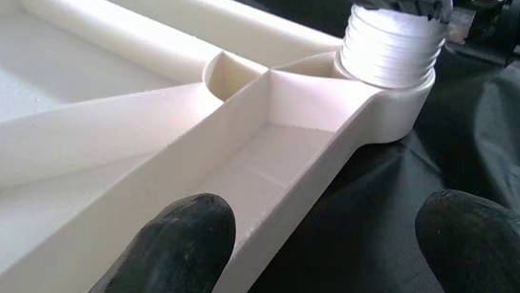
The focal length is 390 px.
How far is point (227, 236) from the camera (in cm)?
9.2
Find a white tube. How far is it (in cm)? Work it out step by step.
Location: (390, 51)
Edge pixels: (345, 36), (435, 61)
Span in pixels = √((435 - 345)² + (61 - 36)²) = 93 px
True span ≈ 4.5 cm
Depth = focal length · true span / span in pixels = 390 · 4.5 / 93 = 18.9 cm
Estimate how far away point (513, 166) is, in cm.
20.7
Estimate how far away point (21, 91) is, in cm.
19.1
